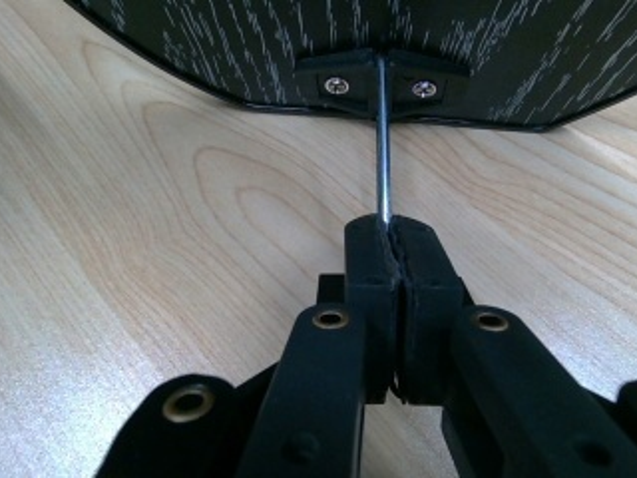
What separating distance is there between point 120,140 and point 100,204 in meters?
0.025

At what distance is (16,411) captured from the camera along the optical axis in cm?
10.3

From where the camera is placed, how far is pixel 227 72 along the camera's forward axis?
0.129m

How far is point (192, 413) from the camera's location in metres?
0.058

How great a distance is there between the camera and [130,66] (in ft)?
0.531

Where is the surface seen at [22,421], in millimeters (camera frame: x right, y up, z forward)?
(-66, -41, 101)

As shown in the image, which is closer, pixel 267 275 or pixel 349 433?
pixel 349 433

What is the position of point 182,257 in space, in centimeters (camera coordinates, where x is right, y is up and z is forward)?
(-3.7, -0.5, 12.0)

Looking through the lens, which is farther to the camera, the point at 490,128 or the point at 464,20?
the point at 490,128

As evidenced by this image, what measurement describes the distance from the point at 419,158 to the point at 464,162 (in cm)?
1.4

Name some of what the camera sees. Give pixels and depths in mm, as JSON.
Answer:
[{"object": "rod", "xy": [383, 140], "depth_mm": 101}]

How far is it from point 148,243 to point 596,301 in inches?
4.75

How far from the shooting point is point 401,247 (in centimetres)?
8.6

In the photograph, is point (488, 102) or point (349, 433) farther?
point (488, 102)

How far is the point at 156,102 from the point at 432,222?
0.102 m

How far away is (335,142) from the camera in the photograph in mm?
138

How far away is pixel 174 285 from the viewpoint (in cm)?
11.6

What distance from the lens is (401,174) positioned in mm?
130
